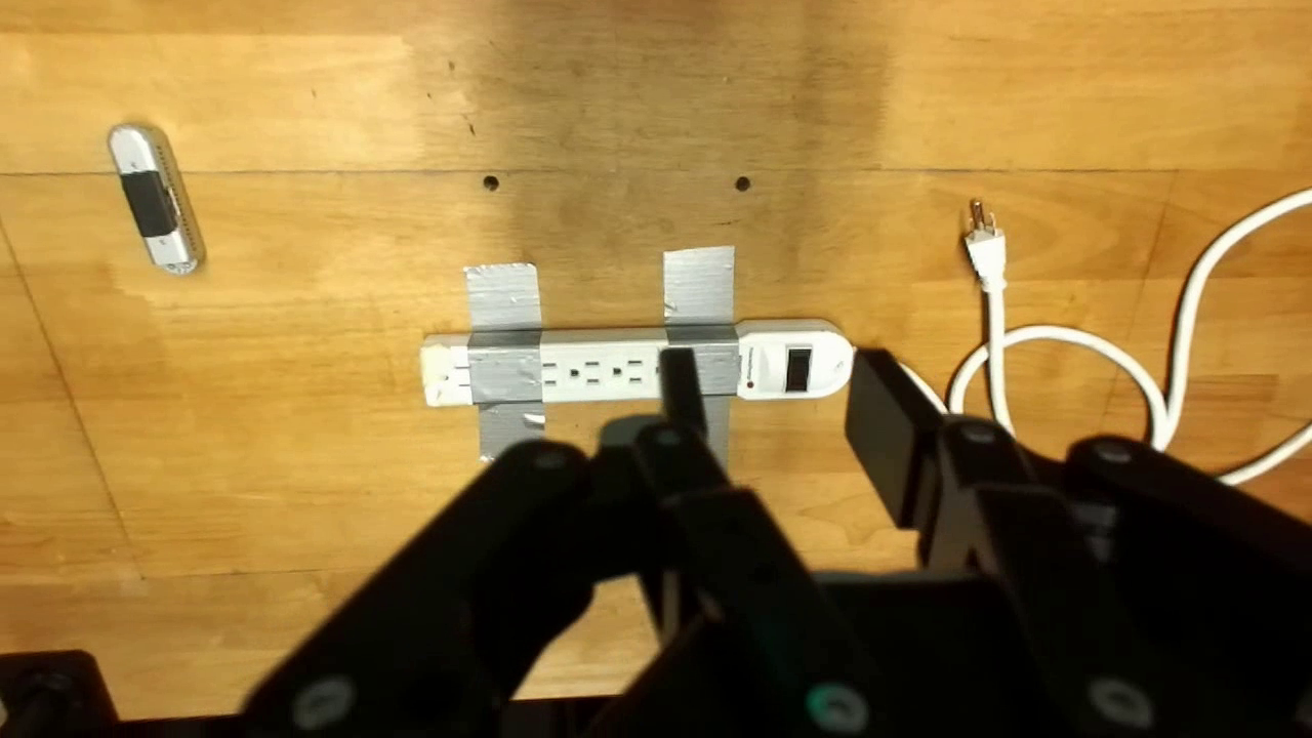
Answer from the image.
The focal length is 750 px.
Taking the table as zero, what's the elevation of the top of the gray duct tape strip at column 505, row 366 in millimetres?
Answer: It reaches 31 millimeters.
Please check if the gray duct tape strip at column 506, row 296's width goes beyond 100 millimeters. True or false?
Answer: False
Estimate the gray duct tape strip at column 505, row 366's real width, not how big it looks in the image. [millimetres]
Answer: About 48 millimeters across.
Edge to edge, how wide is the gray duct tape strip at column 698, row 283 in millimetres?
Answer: That'd be about 48 millimeters.
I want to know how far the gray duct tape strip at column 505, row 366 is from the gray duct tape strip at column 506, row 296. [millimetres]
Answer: I'd say 49 millimeters.
